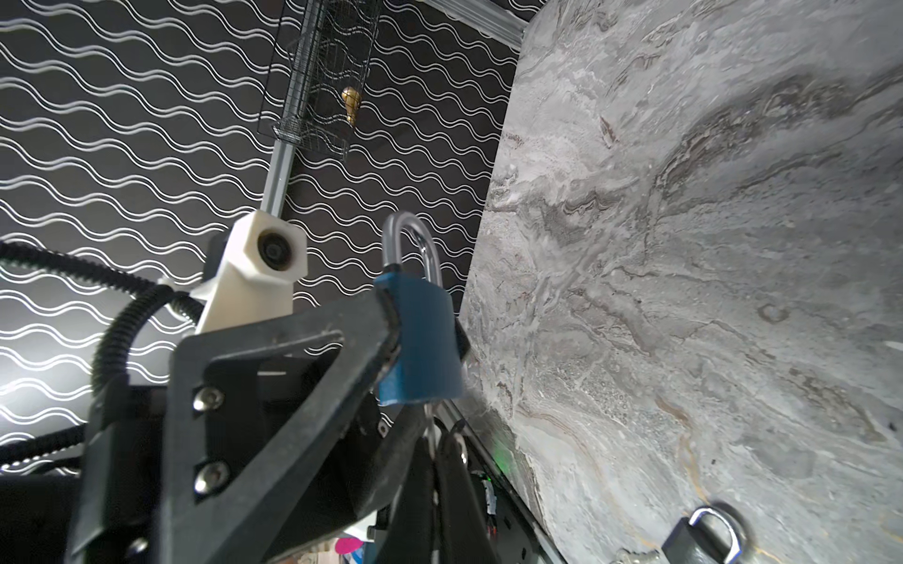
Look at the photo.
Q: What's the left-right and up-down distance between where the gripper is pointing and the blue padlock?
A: 3 millimetres to the left / 23 millimetres up.
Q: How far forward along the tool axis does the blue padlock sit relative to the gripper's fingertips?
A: 5 millimetres.
